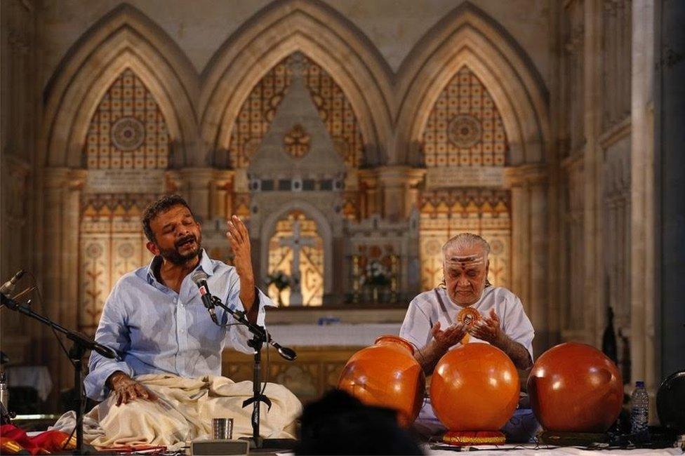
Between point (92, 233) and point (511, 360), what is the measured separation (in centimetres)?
1745

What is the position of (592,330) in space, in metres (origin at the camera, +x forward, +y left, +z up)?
(21.65, -2.70, -1.11)

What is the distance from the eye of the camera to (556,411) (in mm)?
8137

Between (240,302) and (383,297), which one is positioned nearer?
(240,302)

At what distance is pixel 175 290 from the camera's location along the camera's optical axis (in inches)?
344

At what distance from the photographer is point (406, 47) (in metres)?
24.9

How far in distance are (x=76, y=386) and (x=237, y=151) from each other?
18506 mm

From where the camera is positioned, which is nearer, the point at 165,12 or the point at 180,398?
the point at 180,398

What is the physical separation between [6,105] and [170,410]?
15.2 metres

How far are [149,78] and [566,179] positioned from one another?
5.38 meters

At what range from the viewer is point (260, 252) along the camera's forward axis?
23249 mm

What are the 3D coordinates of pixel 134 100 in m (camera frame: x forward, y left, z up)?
(25.54, 2.65, 1.62)

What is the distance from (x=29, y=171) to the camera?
79.3ft

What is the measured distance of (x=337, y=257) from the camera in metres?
23.4

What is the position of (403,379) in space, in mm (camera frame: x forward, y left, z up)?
(7957, -241, -603)

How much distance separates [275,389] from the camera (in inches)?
328

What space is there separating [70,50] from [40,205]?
2031 millimetres

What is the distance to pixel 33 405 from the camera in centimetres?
1915

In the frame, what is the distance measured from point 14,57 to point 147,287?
598 inches

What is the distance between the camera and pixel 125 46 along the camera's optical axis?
2500cm

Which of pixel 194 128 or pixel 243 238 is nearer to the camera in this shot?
pixel 243 238
